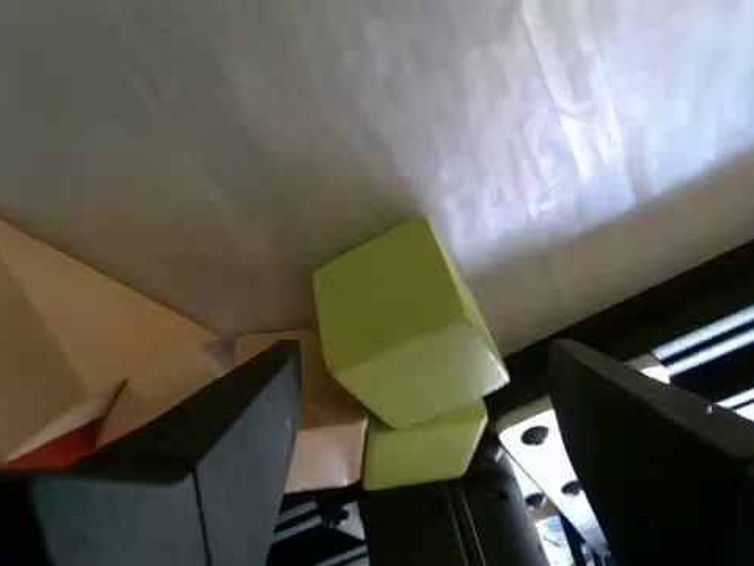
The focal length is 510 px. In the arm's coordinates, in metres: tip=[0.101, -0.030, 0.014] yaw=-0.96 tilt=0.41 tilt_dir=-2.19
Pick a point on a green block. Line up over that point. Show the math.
Green block: pixel (404, 334)
Where the gripper would land: (418, 368)
Gap right in the picture ~ -0.004 m
Gap up in the picture ~ 0.012 m
Picture right, in the arm's axes = (cos(yaw), sin(yaw)) = (cos(-0.96), sin(-0.96)) = (0.574, -0.819)
Picture up, in the arm's axes = (-sin(yaw), cos(yaw)) = (0.819, 0.574)
Move = gap right * picture right + gap up * picture up = -0.004 * (0.574, -0.819) + 0.012 * (0.819, 0.574) = (0.008, 0.010) m
New position = tip + move = (0.101, -0.030) + (0.008, 0.010) = (0.109, -0.020) m
Length of the move = sqrt(0.008**2 + 0.010**2) = 0.013 m
Lined up before moving (within 0.02 m)? 0.013 < 0.02, so yes
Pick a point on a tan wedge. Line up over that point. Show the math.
Tan wedge: pixel (35, 321)
Where the gripper would land: (418, 368)
Gap right in the picture ~ -0.075 m
Gap up in the picture ~ 0.015 m
Picture right, in the arm's axes = (cos(yaw), sin(yaw)) = (cos(-0.96), sin(-0.96)) = (0.574, -0.819)
Picture up, in the arm's axes = (-sin(yaw), cos(yaw)) = (0.819, 0.574)
Move = gap right * picture right + gap up * picture up = -0.075 * (0.574, -0.819) + 0.015 * (0.819, 0.574) = (-0.031, 0.070) m
New position = tip + move = (0.101, -0.030) + (-0.031, 0.070) = (0.070, 0.040) m
Length of the move = sqrt((-0.031)**2 + 0.070**2) = 0.077 m
Lined up before moving (within 0.02 m)? 0.077 >= 0.02, so no
